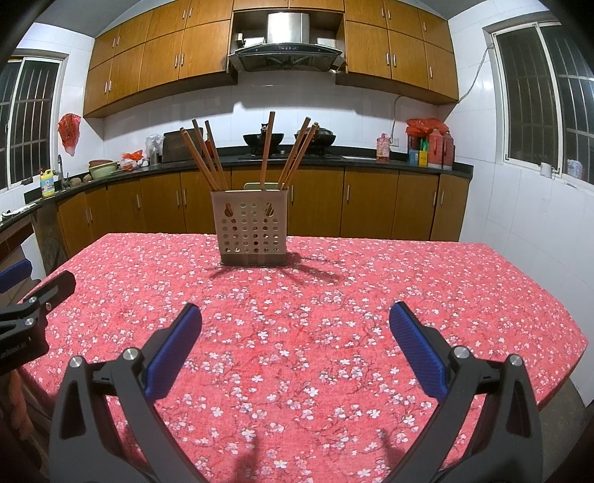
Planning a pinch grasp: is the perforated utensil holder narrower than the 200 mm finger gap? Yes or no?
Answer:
Yes
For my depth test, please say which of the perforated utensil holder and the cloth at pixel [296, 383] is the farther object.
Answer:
The perforated utensil holder
